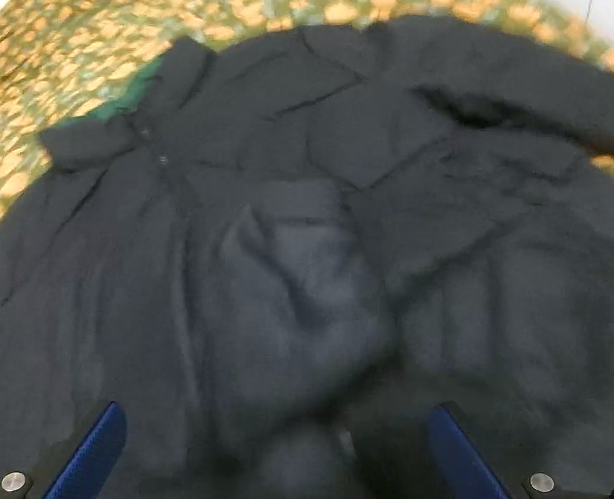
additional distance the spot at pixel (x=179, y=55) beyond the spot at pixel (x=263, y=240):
6.4 inches
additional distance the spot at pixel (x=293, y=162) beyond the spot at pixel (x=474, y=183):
1.6 inches
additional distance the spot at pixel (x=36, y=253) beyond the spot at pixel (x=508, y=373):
4.3 inches
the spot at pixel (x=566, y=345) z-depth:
5.9 inches
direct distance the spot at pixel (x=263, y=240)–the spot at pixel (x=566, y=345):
6.8 inches
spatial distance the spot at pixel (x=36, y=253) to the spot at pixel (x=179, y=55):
10.3 inches
